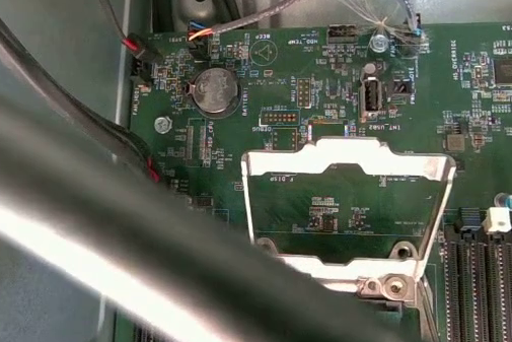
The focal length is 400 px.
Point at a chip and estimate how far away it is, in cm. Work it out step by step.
Location: (509, 73)
Edges: (508, 58), (508, 84)
Size in pixels = 84 − 58 = 26 px
Physical size ≈ 1.1 cm
Depth = focal length × physical size / size in pixels = 400 × 1.1 / 26 = 16.9 cm
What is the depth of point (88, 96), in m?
0.154
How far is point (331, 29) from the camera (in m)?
0.170
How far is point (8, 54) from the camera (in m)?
0.093
